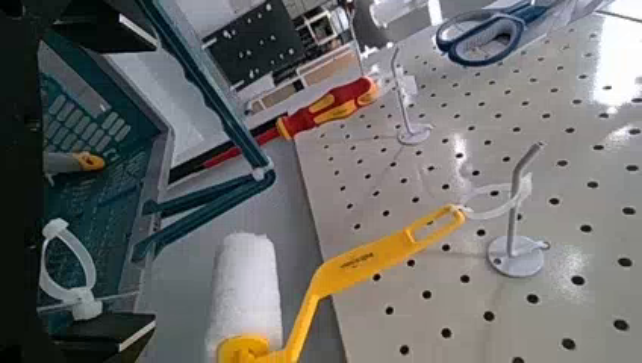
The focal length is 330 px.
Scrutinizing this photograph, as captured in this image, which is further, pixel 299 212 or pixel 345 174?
pixel 299 212

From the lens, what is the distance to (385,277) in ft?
0.835

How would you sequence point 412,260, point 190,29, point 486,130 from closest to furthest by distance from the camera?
1. point 412,260
2. point 486,130
3. point 190,29

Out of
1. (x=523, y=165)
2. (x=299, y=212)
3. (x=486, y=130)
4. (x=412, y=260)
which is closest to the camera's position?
(x=523, y=165)

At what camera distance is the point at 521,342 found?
0.190m

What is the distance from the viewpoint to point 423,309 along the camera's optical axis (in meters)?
0.226

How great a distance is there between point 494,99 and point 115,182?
40.7cm

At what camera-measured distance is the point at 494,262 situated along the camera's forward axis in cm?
22.8

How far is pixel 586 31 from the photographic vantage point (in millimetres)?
368

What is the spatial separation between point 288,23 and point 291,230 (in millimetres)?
4365

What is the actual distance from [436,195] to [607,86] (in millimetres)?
190

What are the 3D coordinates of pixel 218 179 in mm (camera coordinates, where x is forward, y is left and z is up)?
(534, 169, 7)

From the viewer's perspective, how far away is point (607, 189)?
0.762 ft

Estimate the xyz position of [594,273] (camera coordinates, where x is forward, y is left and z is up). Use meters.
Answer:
(0.200, -0.167, -0.055)

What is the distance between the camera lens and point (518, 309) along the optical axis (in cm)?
20.2

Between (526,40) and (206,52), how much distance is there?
14.709 feet

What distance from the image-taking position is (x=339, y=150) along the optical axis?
1.304 ft

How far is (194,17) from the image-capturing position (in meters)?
4.182

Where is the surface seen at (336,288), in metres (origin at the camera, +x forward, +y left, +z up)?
(0.183, -0.008, -0.059)

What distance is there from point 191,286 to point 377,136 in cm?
28.3

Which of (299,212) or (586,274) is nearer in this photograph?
(586,274)

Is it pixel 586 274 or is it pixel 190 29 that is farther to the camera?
pixel 190 29

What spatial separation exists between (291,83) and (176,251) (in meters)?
4.376
